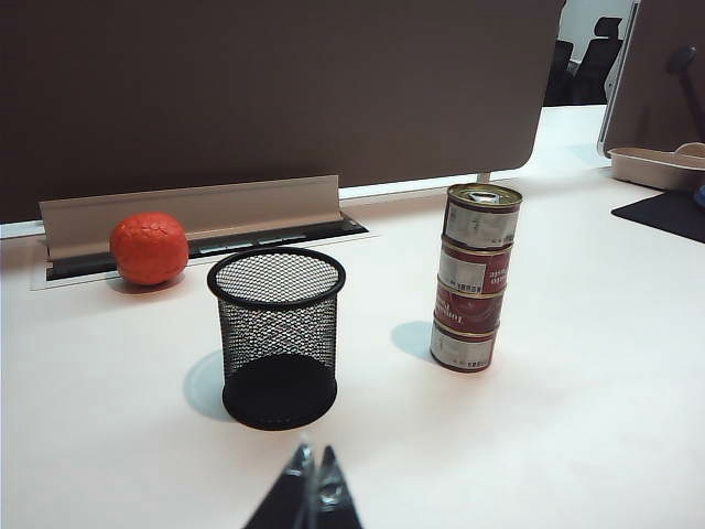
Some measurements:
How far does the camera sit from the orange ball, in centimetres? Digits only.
47.7
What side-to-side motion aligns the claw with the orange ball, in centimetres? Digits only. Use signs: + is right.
-19.7
